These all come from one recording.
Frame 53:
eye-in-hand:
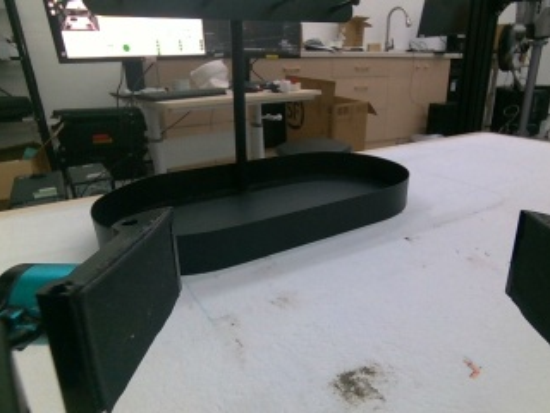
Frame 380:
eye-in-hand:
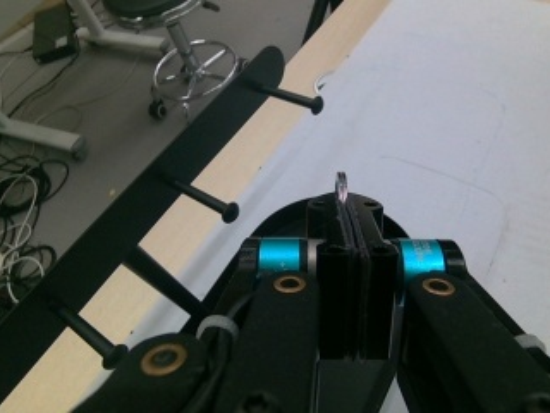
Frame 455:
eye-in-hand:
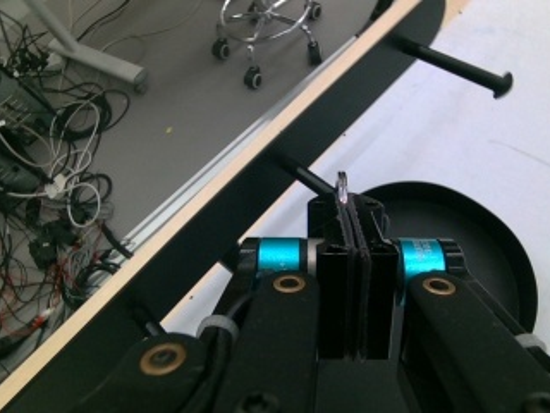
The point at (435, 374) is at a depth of 6 centimetres.
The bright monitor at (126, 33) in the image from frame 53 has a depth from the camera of 157 centimetres.
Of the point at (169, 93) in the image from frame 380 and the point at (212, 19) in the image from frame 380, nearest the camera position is the point at (169, 93) in the image from frame 380.
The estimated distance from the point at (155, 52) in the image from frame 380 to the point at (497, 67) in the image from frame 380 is 158 centimetres.
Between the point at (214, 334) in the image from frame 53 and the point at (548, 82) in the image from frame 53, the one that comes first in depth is the point at (214, 334) in the image from frame 53.
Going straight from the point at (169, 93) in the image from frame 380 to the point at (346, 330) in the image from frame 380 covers 154 centimetres.
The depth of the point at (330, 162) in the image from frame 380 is 39 centimetres.
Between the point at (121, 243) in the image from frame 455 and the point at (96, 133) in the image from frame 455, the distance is 47 centimetres.
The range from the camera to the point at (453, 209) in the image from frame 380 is 34 centimetres.
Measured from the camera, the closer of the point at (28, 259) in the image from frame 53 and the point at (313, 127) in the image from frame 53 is the point at (28, 259) in the image from frame 53.
